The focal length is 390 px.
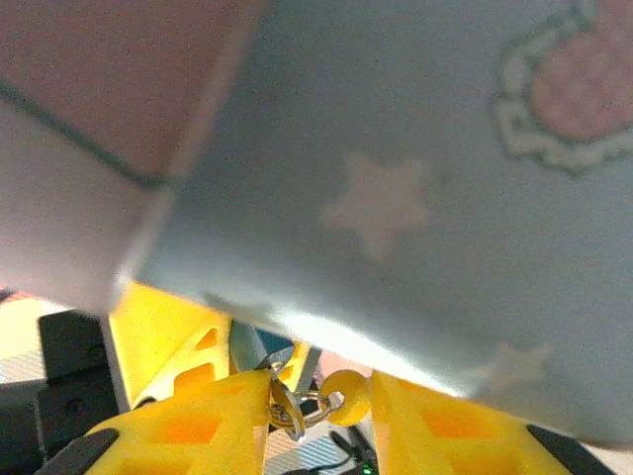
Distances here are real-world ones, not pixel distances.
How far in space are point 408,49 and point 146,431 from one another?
68 mm

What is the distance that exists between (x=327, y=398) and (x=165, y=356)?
40 mm

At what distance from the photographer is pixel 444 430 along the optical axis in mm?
71

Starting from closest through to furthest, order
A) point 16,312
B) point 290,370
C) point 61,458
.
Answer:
point 61,458, point 290,370, point 16,312

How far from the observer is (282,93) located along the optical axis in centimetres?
3.5

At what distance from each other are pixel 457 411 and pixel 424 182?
0.053 m

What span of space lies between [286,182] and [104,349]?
0.438ft

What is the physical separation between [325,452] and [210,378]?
77.2cm

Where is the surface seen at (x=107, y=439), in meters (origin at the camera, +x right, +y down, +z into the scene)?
(-0.033, 0.032, 0.062)

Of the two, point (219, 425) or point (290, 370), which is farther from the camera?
point (290, 370)

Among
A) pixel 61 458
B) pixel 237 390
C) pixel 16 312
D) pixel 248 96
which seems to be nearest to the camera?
pixel 248 96

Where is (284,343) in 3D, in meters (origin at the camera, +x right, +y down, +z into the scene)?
(-0.006, 0.024, 0.087)

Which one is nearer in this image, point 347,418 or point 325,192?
point 325,192

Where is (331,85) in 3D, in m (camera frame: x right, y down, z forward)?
(0.002, -0.014, 0.035)

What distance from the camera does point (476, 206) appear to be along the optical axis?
0.127 feet

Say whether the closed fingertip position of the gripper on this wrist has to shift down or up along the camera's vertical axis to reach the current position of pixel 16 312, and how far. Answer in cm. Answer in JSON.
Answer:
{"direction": "down", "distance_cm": 8.6}

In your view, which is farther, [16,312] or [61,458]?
[16,312]

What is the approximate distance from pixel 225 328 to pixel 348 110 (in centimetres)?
6.8

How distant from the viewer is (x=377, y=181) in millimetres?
37

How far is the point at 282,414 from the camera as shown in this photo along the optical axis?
0.094m

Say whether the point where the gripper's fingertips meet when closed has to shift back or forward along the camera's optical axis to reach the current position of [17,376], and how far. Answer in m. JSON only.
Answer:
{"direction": "forward", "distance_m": 0.525}

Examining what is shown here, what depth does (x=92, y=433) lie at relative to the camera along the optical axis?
64 millimetres

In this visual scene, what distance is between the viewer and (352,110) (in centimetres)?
3.6

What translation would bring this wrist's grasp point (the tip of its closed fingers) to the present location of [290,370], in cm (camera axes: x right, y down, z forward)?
(-0.8, 0.5, 2.4)

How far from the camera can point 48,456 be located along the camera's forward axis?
123 millimetres

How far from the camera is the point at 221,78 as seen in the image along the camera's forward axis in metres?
0.034

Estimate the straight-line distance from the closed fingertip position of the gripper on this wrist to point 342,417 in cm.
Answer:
1.0
